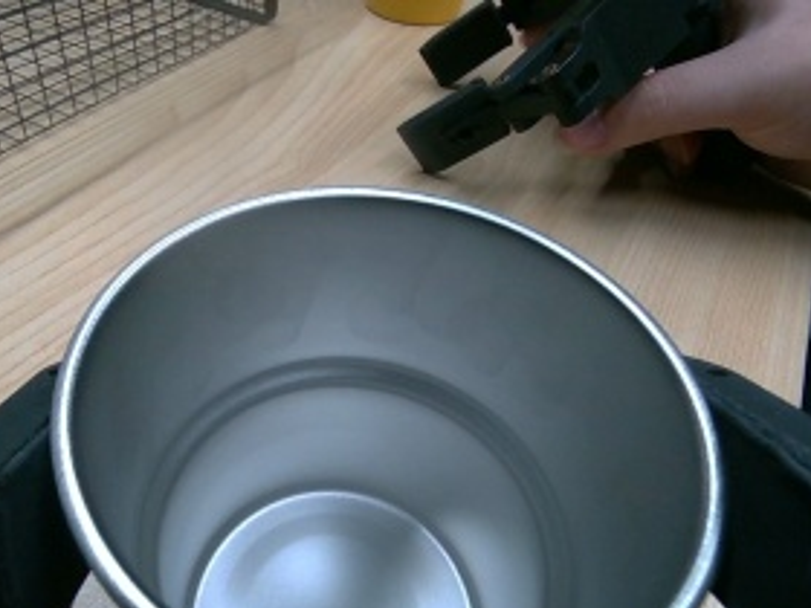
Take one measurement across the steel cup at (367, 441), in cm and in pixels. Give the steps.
Actual span ≈ 6.8 cm
Edges: (50, 441), (716, 441)
Span in pixels = 716 − 50 = 666 px
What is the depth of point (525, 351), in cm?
9.5
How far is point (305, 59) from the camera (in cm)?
33.2
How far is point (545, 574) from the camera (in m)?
0.098
